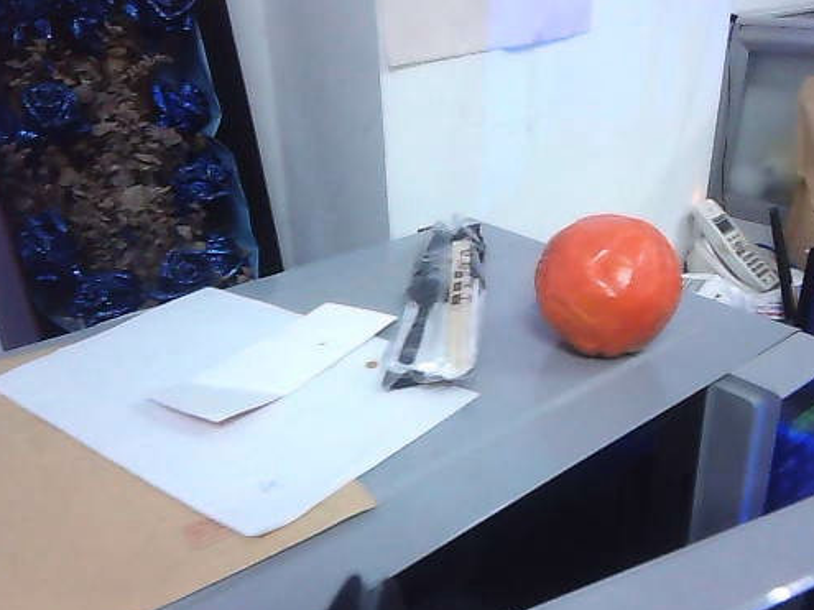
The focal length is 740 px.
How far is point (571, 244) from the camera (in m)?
0.380
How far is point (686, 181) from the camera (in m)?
1.062
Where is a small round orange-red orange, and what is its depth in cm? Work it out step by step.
Pixel: (609, 283)
Endpoints: (535, 286), (683, 286)
Apparent size = 683 - 535 = 148 px
True size: about 7.5 cm
Distance = focal length * true size / apparent size = 740 * 7.5 / 148 = 37.5 cm
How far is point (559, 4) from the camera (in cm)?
77.7
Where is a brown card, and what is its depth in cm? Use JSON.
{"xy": [51, 554], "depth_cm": 27.4}
